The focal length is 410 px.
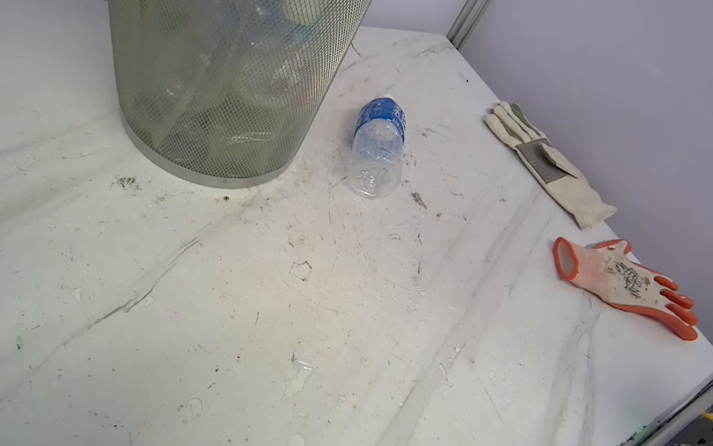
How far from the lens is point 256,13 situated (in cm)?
29.9

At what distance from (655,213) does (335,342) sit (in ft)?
2.061

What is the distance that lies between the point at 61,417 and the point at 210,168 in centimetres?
24.6

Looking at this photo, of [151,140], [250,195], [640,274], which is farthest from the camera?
[640,274]

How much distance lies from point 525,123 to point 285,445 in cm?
69.8

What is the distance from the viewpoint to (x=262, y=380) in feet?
1.069

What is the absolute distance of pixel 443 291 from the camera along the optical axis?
0.480 metres

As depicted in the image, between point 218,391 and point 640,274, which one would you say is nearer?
point 218,391

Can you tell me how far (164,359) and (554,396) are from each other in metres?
0.399

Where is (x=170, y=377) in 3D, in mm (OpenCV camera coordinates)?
(-146, 113, 294)

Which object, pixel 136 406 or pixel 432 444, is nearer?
pixel 136 406

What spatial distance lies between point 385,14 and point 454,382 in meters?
0.679

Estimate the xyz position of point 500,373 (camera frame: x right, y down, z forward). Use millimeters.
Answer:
(145, 148, 445)

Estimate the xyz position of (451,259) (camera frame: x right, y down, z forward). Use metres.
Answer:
(0.110, 0.044, 0.518)

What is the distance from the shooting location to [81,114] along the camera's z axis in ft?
1.319

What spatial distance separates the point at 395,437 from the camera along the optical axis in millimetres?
351

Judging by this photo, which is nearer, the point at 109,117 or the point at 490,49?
the point at 109,117

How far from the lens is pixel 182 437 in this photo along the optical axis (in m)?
0.274

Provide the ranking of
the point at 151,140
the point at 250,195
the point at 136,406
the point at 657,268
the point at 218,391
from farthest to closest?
the point at 657,268 → the point at 250,195 → the point at 151,140 → the point at 218,391 → the point at 136,406

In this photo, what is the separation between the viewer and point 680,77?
71.0 cm

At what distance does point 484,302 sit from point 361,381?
19.8 cm

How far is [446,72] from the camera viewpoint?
82.7cm

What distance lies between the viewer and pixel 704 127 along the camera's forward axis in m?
0.695
